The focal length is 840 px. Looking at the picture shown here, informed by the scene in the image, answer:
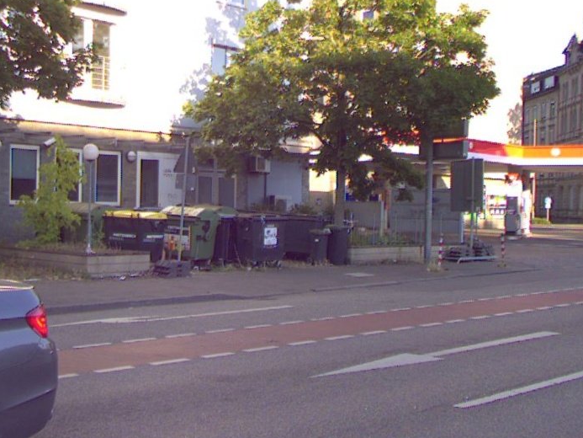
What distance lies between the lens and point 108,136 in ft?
77.3

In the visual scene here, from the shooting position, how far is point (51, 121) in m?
23.2

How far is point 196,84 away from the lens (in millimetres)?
27775

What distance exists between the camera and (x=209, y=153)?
23.9 metres

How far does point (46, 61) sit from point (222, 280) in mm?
5753

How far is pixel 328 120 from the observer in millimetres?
23686

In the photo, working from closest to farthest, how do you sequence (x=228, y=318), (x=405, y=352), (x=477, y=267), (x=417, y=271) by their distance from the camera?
(x=405, y=352)
(x=228, y=318)
(x=417, y=271)
(x=477, y=267)

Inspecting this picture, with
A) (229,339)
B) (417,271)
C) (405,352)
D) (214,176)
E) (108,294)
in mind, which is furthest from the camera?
(214,176)

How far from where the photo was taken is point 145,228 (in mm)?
18684

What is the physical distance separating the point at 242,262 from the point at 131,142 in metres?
7.02

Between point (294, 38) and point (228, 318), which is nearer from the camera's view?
point (228, 318)

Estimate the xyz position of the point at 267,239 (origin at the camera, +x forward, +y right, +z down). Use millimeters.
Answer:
(20889, -631, 486)

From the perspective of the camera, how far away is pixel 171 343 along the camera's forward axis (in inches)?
378

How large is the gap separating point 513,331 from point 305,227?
12.6 metres

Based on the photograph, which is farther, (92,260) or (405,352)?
(92,260)

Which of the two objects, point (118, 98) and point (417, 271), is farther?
point (118, 98)

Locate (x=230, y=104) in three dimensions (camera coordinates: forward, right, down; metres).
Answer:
(22.87, -1.69, -3.03)

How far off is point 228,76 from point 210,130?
12.1 feet

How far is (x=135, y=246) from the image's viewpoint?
18.7m

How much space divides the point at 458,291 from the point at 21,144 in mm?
12504

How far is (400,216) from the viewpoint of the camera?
2983cm

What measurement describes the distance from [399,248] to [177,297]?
11.3 m

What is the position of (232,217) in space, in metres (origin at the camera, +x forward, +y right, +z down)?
(21.10, -1.53, -0.02)
